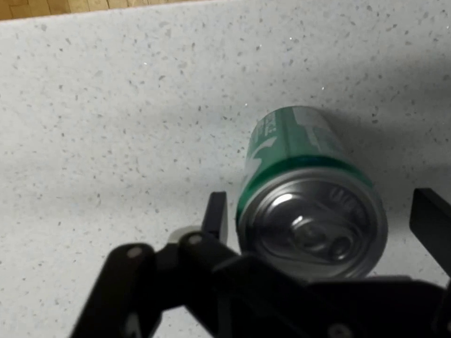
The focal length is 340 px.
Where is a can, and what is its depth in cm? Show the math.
Position in the image: (311, 219)
Opposite edges: (242, 181), (383, 207)
Size in the image = sqrt((383 - 242)^2 + (207 - 181)^2) = 143 px
True size: about 5.4 cm
Distance from the camera = focal length * true size / size in the image = 340 * 5.4 / 143 = 12.8 cm
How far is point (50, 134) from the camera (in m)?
0.221
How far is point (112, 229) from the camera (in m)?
0.247
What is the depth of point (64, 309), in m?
0.277
